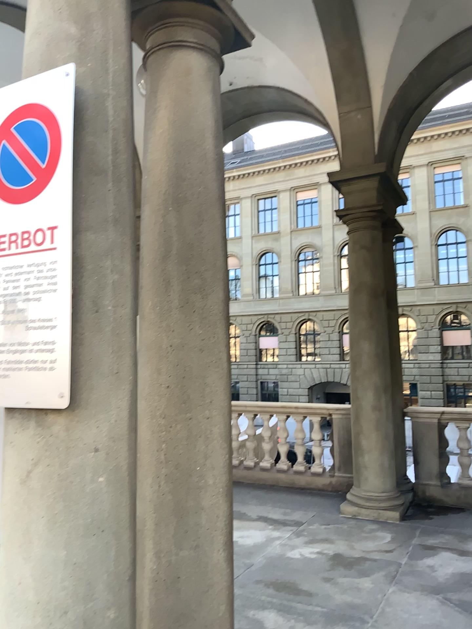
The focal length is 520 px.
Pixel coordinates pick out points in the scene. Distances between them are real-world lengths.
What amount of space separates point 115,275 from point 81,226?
221 millimetres

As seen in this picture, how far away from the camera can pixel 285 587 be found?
3523mm

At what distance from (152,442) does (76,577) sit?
0.64m

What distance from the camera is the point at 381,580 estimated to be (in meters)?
3.62

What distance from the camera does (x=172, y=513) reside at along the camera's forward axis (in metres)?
2.09

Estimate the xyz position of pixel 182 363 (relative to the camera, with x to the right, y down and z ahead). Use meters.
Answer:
(-0.22, 0.23, 2.15)

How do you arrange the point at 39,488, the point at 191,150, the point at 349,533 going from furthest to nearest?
the point at 349,533 > the point at 191,150 > the point at 39,488

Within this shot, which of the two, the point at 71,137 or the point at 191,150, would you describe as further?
the point at 191,150

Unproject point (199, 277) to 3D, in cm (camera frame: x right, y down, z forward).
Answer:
(-15, -13, 222)

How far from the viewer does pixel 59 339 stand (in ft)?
4.87

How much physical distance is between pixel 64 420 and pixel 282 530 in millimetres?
3678

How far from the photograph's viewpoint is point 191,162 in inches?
89.2

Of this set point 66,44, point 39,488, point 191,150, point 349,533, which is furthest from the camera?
point 349,533

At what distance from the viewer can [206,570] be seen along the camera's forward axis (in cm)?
209

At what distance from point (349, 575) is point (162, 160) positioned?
3.13 metres

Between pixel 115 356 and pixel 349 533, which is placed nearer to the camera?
pixel 115 356

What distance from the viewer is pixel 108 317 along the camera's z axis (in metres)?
1.66

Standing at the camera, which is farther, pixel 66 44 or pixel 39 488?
pixel 66 44

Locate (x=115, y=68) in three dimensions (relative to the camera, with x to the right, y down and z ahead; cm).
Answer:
(-40, -80, 175)

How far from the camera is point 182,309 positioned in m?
2.17

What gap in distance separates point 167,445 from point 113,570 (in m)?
0.58

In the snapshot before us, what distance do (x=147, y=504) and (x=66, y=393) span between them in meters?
0.73

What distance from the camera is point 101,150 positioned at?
5.48 ft
